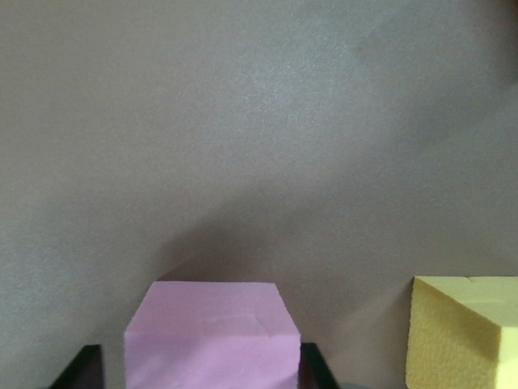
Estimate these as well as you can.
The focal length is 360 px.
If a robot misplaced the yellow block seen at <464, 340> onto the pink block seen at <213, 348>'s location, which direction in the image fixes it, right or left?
Right.
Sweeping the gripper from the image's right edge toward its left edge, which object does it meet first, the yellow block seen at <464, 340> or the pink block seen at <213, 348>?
The yellow block.
